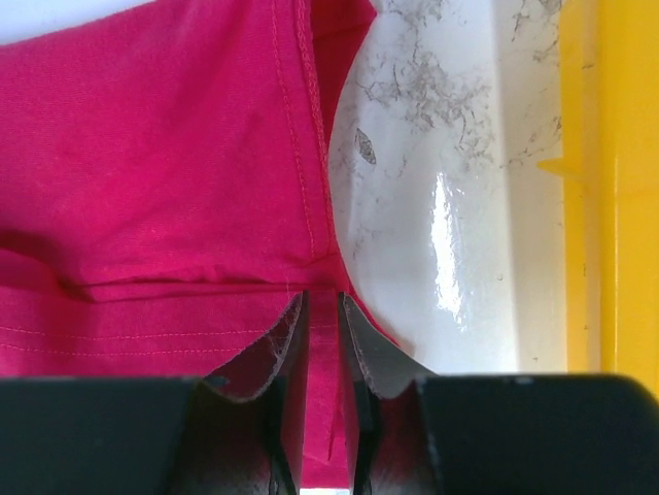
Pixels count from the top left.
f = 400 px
Determine if the red cloth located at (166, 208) is positioned left of the end effector. -> yes
Determine if the yellow tray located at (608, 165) is positioned left of the end effector. -> no
How far forward, along the gripper's axis, is the red cloth from the tips of the jaws? -> about 3.0 centimeters
